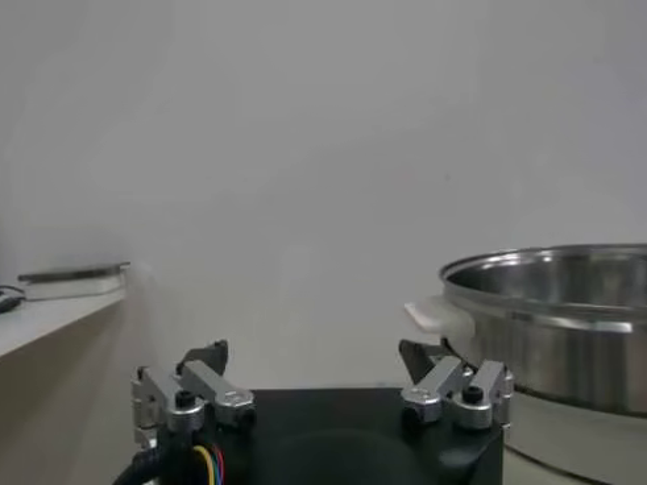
distance from camera to the spot at (453, 232) in centimeters?
Answer:
Around 65.8 cm.
distance from camera to the spot at (175, 36) in centimeters?
Answer:
Around 64.6 cm.
distance from camera to the spot at (117, 448) in centimeters?
Answer:
Around 70.6 cm.
distance from camera to the spot at (344, 318) in centimeters?
Answer:
Around 67.3 cm.
distance from camera to the spot at (27, 459) in centimeters?
Answer:
Around 71.1 cm.
distance from camera to the spot at (117, 195) in centimeters?
Answer:
Around 66.7 cm.
Camera-to-spot at (83, 66) range in centimeters?
Answer:
Around 65.3 cm.
